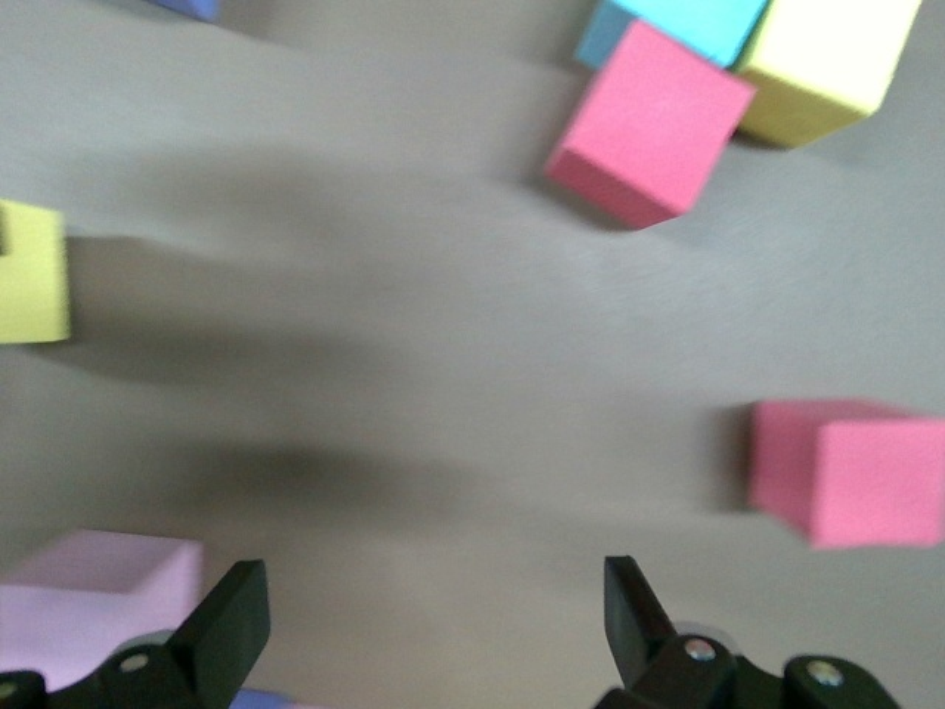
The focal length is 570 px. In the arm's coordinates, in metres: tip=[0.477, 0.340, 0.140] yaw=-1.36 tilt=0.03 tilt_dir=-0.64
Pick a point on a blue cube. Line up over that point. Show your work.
Blue cube: pixel (713, 28)
Spot straight below the gripper: (447, 443)
Gap right in the image ≈ 0.113 m
Gap up in the image ≈ 0.185 m
Image right, in the arm's axes = (cos(yaw), sin(yaw)) = (cos(-1.36), sin(-1.36)) = (0.209, -0.978)
Image up, in the arm's axes = (-sin(yaw), cos(yaw)) = (0.978, 0.209)
Move = gap right · image right + gap up · image up = 0.113 · (0.209, -0.978) + 0.185 · (0.978, 0.209) = (0.205, -0.072) m
New position = tip + move = (0.477, 0.340) + (0.205, -0.072) = (0.682, 0.268) m
Distance to move = √(0.205² + (-0.072)²) = 0.217 m
Lined up already (within 0.02 m)? 0.217 ≥ 0.02, so no
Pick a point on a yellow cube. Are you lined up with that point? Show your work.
Yellow cube: pixel (818, 58)
Spot straight below the gripper: (447, 443)
Gap right in the image ≈ 0.160 m
Gap up in the image ≈ 0.175 m
Image right, in the arm's axes = (cos(yaw), sin(yaw)) = (cos(-1.36), sin(-1.36)) = (0.209, -0.978)
Image up, in the arm's axes = (-sin(yaw), cos(yaw)) = (0.978, 0.209)
Move = gap right · image right + gap up · image up = 0.160 · (0.209, -0.978) + 0.175 · (0.978, 0.209) = (0.205, -0.120) m
New position = tip + move = (0.477, 0.340) + (0.205, -0.120) = (0.682, 0.220) m
Distance to move = √(0.205² + (-0.120)²) = 0.238 m
Lined up (within 0.02 m)? 0.238 ≥ 0.02, so no
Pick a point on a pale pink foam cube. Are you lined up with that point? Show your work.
Pale pink foam cube: pixel (99, 590)
Spot straight below the gripper: (447, 443)
Gap right in the image ≈ -0.150 m
Gap up in the image ≈ -0.048 m
Image right, in the arm's axes = (cos(yaw), sin(yaw)) = (cos(-1.36), sin(-1.36)) = (0.209, -0.978)
Image up, in the arm's axes = (-sin(yaw), cos(yaw)) = (0.978, 0.209)
Move = gap right · image right + gap up · image up = -0.150 · (0.209, -0.978) + (-0.048) · (0.978, 0.209) = (-0.078, 0.137) m
New position = tip + move = (0.477, 0.340) + (-0.078, 0.137) = (0.399, 0.477) m
Distance to move = √((-0.078)² + 0.137²) = 0.158 m
Lined up (within 0.02 m)? 0.158 ≥ 0.02, so no
